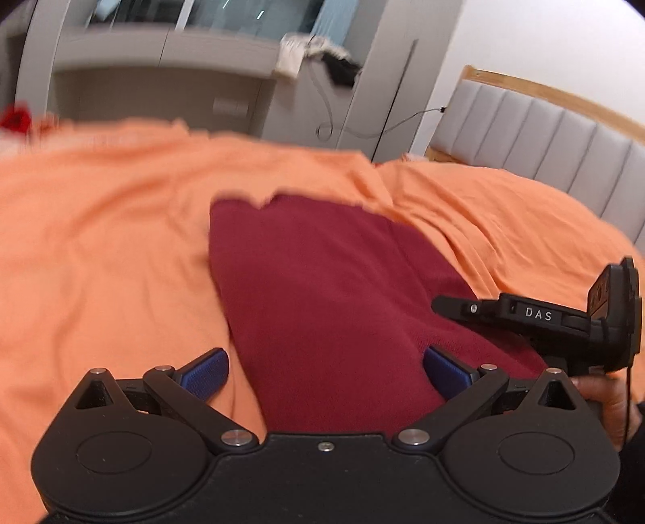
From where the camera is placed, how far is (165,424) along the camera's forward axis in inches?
2.37

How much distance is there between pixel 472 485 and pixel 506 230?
1.701 feet

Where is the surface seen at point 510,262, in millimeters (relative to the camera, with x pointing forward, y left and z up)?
(420, -288, 27)

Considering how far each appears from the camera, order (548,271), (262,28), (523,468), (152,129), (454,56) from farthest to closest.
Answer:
1. (262,28)
2. (454,56)
3. (152,129)
4. (548,271)
5. (523,468)

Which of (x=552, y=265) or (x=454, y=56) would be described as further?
(x=454, y=56)

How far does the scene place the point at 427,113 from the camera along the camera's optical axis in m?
1.737

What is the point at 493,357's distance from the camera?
17.3cm

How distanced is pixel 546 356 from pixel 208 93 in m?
2.211

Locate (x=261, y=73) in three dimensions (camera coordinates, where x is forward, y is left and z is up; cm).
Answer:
(132.4, 36.4, 110.2)

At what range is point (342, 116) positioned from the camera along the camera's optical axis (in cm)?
161.1

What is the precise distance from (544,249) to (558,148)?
2.421 feet

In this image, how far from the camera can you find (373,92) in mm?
1582

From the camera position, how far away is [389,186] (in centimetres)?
58.2

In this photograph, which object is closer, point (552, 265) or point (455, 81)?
point (552, 265)

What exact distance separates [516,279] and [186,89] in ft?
7.006

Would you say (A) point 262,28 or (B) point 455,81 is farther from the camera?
(A) point 262,28

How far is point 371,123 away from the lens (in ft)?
5.576

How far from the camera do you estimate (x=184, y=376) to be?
101 mm

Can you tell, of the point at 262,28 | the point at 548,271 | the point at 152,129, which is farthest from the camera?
the point at 262,28

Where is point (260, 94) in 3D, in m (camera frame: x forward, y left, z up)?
(1.677, 0.452, 1.211)

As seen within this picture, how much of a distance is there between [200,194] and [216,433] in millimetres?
316

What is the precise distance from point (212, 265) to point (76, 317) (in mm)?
108

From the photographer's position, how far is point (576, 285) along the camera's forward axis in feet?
1.272
